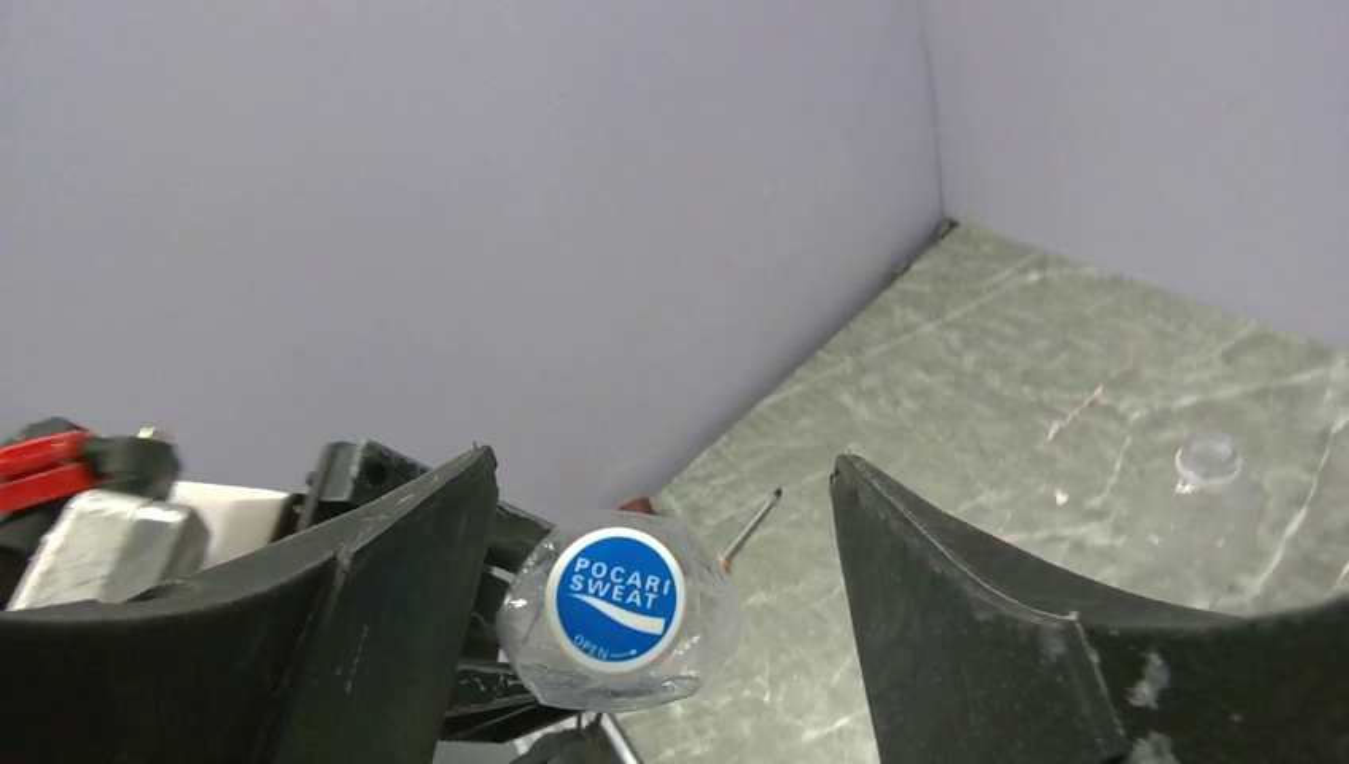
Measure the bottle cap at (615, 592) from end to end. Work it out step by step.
Actual span ≈ 2.9 cm
Endpoints: (615, 527), (615, 672)
Span in pixels = 672 − 527 = 145 px
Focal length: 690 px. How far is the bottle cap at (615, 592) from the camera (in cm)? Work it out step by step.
Distance = focal length × actual span ÷ span in pixels = 690 × 2.9 ÷ 145 = 13.8 cm
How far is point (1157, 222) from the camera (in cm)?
68.7
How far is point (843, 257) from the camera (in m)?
0.85
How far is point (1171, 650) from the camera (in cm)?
4.4
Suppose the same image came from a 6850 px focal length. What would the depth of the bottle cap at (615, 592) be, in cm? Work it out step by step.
Distance = focal length × actual span ÷ span in pixels = 6850 × 2.9 ÷ 145 = 137.0 cm
